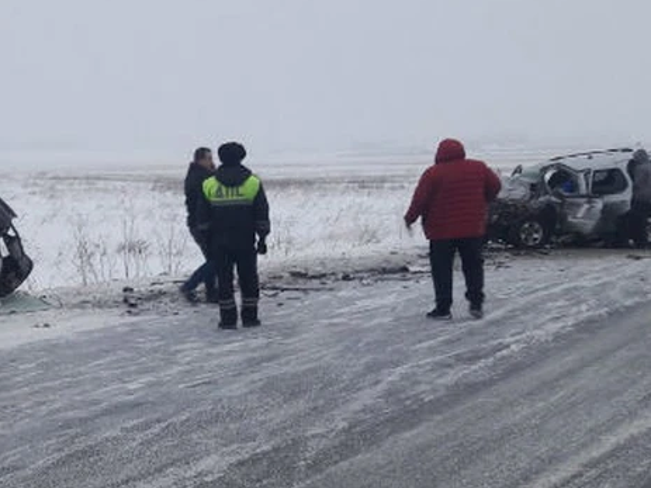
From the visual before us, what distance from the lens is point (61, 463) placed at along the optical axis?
5.19 meters

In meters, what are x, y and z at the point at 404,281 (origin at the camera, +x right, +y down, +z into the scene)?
(1.04, 0.52, 13.17)

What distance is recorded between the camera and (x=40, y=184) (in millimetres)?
54710

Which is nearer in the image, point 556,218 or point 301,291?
point 301,291

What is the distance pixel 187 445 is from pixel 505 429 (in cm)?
191

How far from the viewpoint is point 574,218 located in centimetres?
1854

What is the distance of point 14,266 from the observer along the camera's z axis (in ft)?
36.0

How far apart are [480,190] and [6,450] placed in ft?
20.9

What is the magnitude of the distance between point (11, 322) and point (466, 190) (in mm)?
4985

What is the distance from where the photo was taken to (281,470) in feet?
16.7

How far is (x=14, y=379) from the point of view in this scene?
7.31 metres

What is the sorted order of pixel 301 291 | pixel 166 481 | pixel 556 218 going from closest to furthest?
pixel 166 481 < pixel 301 291 < pixel 556 218

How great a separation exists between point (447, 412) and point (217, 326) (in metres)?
3.87

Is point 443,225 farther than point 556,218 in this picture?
No

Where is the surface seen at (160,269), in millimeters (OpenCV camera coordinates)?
(-3101, 475, 18089)

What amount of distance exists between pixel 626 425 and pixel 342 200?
32.3 metres

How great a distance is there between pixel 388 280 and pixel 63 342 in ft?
18.4

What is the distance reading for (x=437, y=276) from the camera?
10.1 m

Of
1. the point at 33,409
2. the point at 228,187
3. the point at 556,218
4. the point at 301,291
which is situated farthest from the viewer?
the point at 556,218

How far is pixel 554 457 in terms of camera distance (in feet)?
17.6

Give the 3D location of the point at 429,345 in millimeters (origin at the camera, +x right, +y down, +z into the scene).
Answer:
(900, 889, 8582)

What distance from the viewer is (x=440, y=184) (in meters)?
10.5

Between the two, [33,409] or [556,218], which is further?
[556,218]
